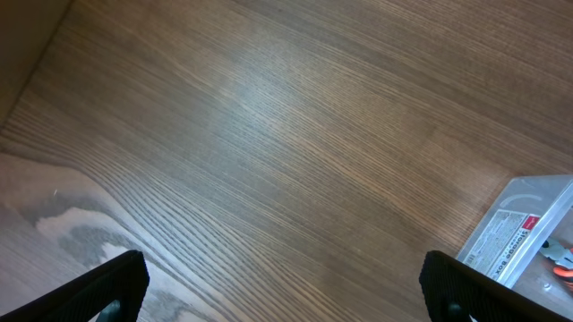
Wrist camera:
1. For alignment with the pliers, would you move the gripper left or right?
Right.
2. I need the approach-axis distance from the fingertips to the pliers.
156 mm.
